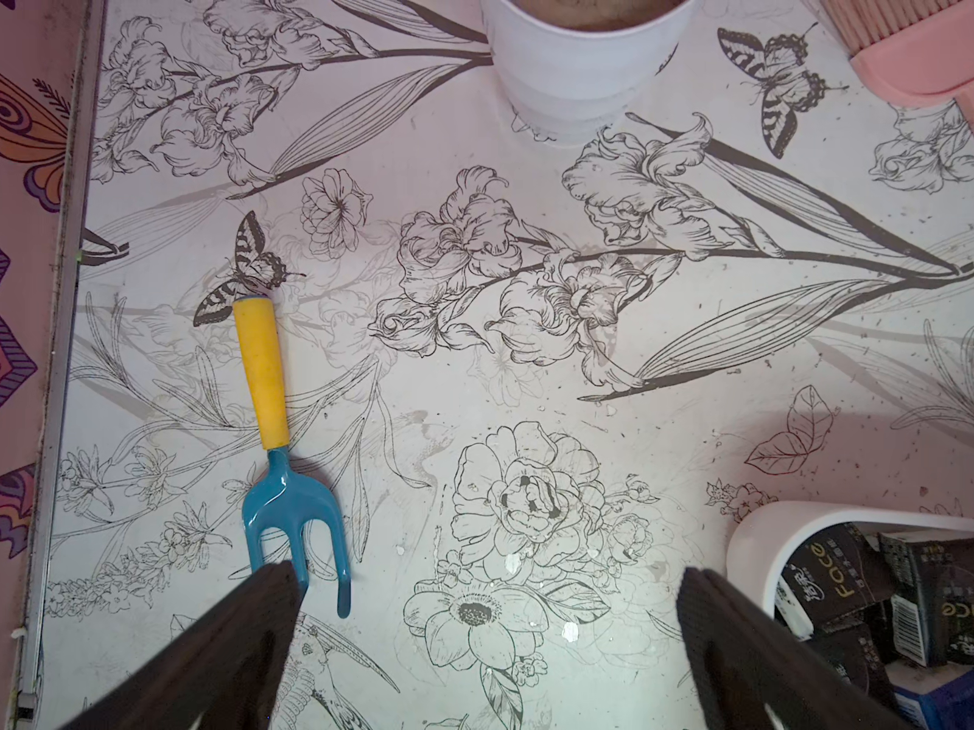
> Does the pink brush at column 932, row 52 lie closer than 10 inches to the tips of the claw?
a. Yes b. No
b
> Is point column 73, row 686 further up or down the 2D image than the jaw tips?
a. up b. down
b
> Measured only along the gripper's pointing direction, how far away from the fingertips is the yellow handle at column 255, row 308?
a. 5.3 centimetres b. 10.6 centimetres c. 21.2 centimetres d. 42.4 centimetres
c
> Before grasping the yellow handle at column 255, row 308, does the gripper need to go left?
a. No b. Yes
b
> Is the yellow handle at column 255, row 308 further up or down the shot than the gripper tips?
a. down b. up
b
